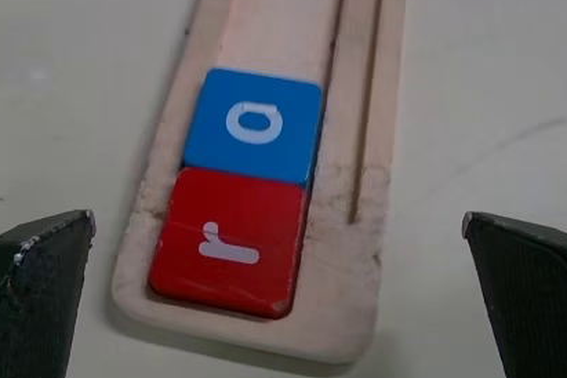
Is the 1.5 cm finger gap too small to fit the blue block at (254, 127)?
Options: Yes | No
Answer: Yes
Given a 1 cm finger opening, is the red block at (226, 251) too wide?
Options: Yes | No
Answer: Yes
With respect to the red block at (226, 251), does the blue block at (254, 127) appear down or up in the frame?
Options: down | up
Answer: up
